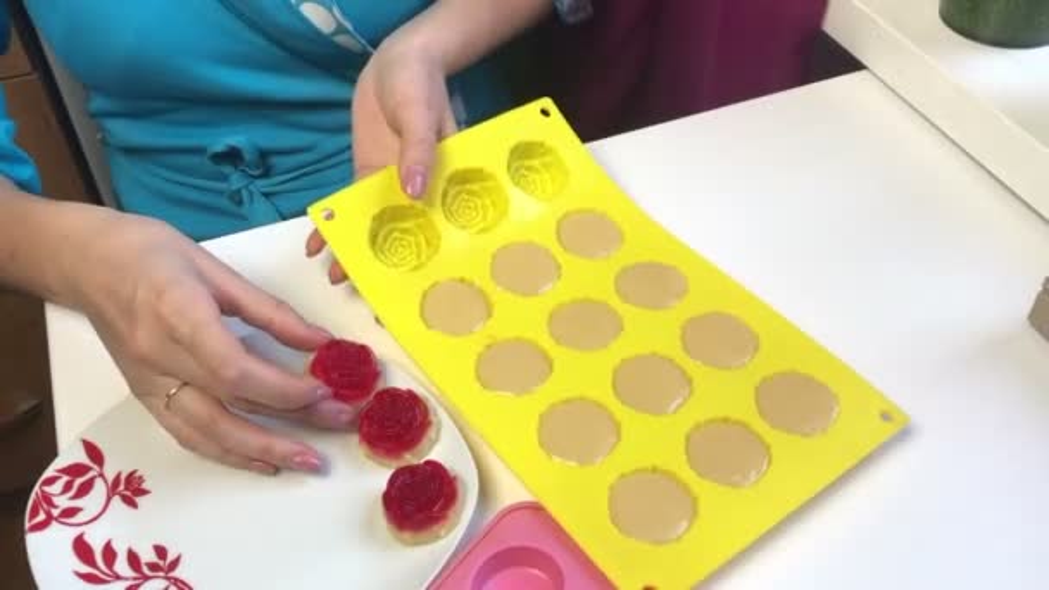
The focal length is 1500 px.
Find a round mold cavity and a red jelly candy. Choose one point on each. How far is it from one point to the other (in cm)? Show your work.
Round mold cavity: pixel (651, 506), depth ≈ 70.3 cm
Red jelly candy: pixel (345, 370), depth ≈ 74.6 cm
Gap across the image ≈ 16.1 cm
Depth gap = 74.6 - 70.3 = 4.3 cm
Distance = √(gap across the image² + depth gap²) = √(16.1² + 4.3²) = 16.7 cm
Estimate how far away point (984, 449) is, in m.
0.729
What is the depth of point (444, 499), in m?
0.701
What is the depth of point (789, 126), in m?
0.903
